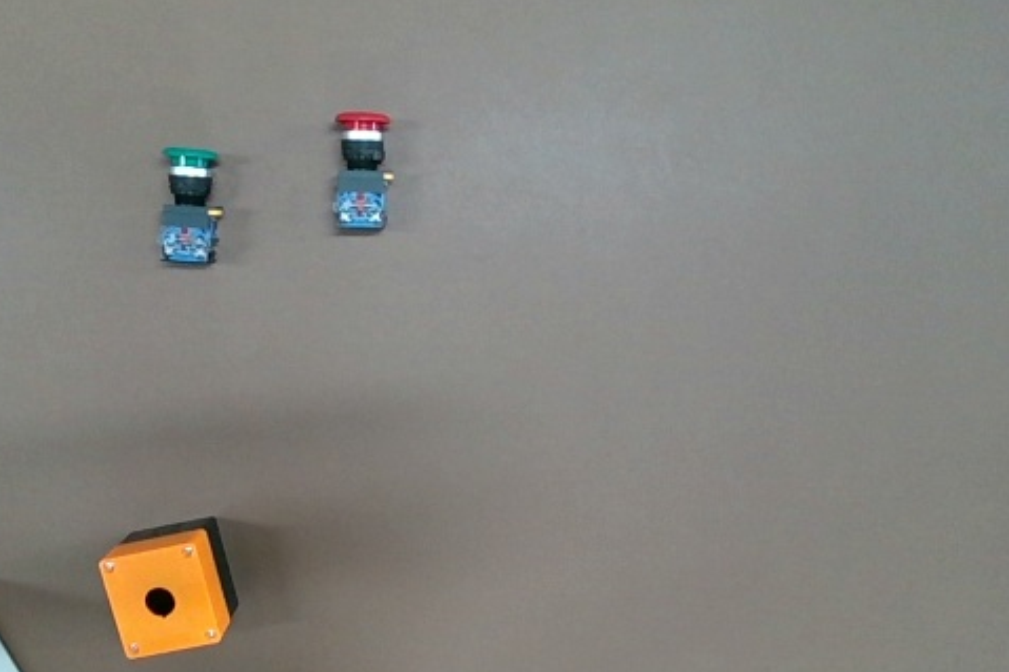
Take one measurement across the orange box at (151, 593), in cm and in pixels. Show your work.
True size ≈ 8.6 cm
Opposite edges: (110, 604), (228, 574)
Apparent size = sqrt((228 - 110)^2 + (604 - 574)^2) = 122 px
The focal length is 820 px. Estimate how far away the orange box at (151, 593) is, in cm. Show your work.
Depth = focal length * true size / apparent size = 820 * 8.6 / 122 = 57.8 cm
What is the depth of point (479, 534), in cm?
63.9
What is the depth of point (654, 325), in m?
0.606
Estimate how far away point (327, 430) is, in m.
0.624
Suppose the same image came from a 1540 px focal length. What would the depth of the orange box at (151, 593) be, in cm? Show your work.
Depth = focal length * true size / apparent size = 1540 * 8.6 / 122 = 108.6 cm
